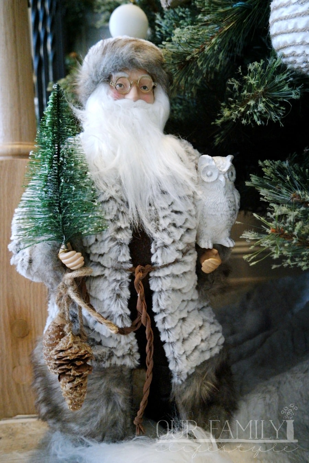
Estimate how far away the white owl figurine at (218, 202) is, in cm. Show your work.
Edges: (213, 156), (211, 249)
Actual size ≈ 10.9 cm
Apparent size = √((213 - 211)² + (249 - 156)²) = 93 px
Focal length ≈ 410 px
Distance from the camera = focal length × actual size / apparent size = 410 × 10.9 / 93 = 48.1 cm
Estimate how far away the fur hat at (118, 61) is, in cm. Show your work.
Edges: (76, 77), (168, 77)
Actual size ≈ 10.8 cm
Apparent size = 168 - 76 = 92 px
Distance from the camera = focal length × actual size / apparent size = 410 × 10.8 / 92 = 48.1 cm
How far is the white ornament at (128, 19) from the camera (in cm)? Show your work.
Edges: (109, 22), (148, 22)
Actual size ≈ 6.0 cm
Apparent size = 148 - 109 = 39 px
Distance from the camera = focal length × actual size / apparent size = 410 × 6.0 / 39 = 63.1 cm
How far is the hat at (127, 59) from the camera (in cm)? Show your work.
Edges: (76, 78), (168, 78)
Actual size ≈ 10.8 cm
Apparent size = 168 - 76 = 92 px
Distance from the camera = focal length × actual size / apparent size = 410 × 10.8 / 92 = 48.1 cm
